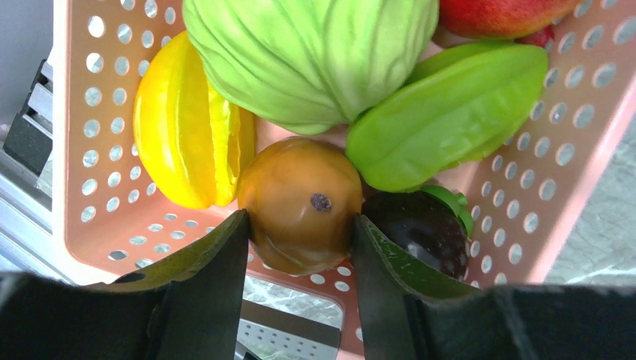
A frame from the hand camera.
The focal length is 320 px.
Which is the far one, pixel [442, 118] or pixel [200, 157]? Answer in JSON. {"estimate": "pixel [200, 157]"}
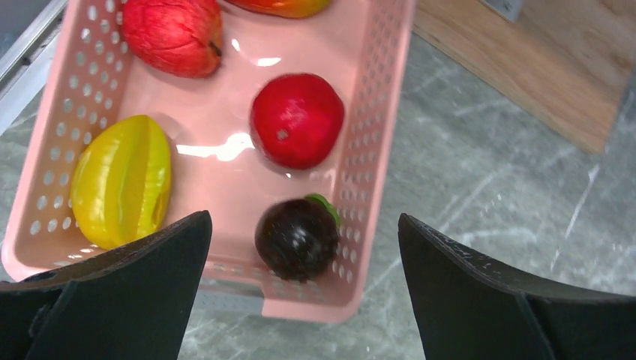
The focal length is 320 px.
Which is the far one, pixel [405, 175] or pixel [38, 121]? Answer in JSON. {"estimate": "pixel [405, 175]"}
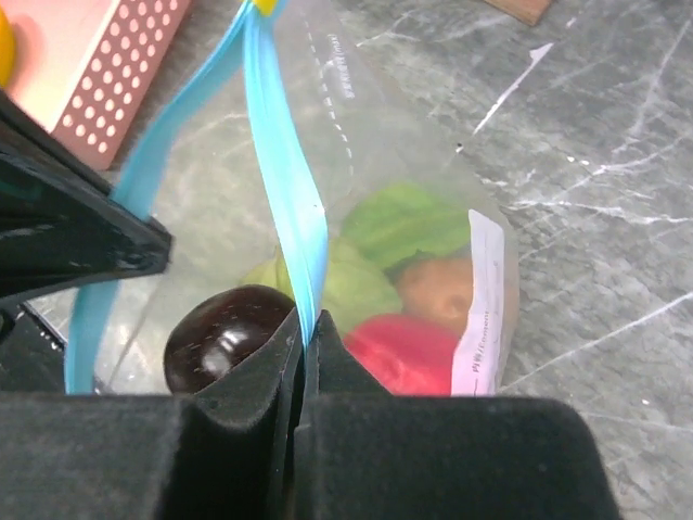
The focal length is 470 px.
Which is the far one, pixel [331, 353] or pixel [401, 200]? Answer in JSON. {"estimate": "pixel [401, 200]"}
